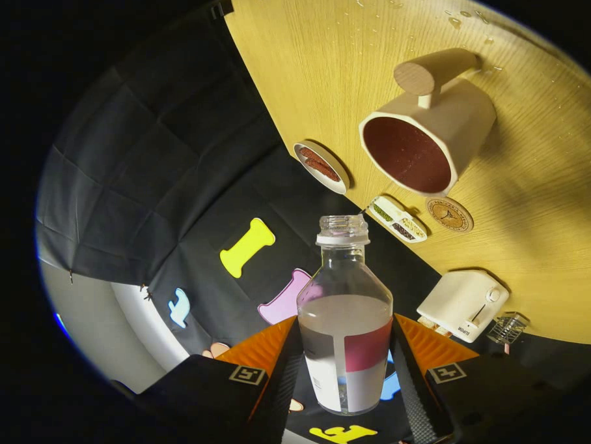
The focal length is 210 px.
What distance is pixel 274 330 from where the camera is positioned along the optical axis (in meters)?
0.12

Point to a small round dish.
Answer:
[321, 167]

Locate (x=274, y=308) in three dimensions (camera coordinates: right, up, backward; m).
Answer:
(-0.100, -0.394, -0.799)

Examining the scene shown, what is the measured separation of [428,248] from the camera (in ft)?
1.53

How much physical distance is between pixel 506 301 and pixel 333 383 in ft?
1.68

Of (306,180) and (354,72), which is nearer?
(354,72)

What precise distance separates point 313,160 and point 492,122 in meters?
0.55

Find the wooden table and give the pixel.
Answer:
[552, 204]

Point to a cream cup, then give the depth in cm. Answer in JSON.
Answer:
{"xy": [440, 129], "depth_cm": 8.1}

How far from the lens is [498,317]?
0.35 meters

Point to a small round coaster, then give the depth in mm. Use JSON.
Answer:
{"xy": [449, 214], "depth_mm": 288}

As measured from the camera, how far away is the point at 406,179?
0.479 feet

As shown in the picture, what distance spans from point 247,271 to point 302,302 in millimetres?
840

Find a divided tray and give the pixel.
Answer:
[398, 218]

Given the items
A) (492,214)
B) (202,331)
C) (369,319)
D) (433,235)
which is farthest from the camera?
(202,331)

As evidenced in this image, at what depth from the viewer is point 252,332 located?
0.81 m

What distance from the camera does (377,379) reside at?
0.10 m

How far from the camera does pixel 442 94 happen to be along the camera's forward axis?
8.4 centimetres

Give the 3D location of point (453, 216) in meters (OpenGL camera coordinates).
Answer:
(0.258, 0.013, -0.283)

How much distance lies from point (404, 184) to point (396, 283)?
632 millimetres

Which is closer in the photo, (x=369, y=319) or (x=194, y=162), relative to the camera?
(x=369, y=319)

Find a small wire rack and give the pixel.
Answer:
[506, 328]

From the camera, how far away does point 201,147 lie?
34.62 inches
